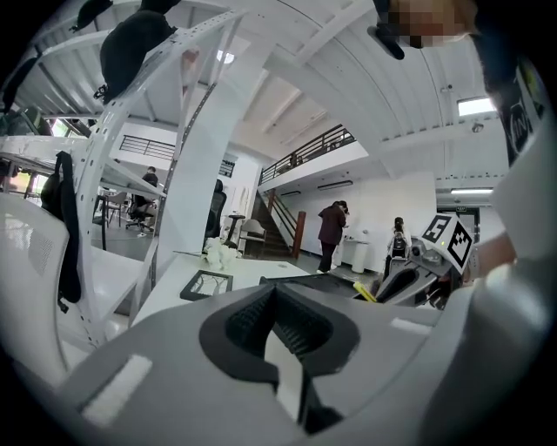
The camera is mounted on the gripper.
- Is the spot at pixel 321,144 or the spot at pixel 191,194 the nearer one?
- the spot at pixel 191,194
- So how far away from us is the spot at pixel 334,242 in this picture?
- approximately 2.32 m
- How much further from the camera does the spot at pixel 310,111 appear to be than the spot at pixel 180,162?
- approximately 3.39 m
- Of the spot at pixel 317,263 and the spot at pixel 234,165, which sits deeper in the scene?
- the spot at pixel 234,165
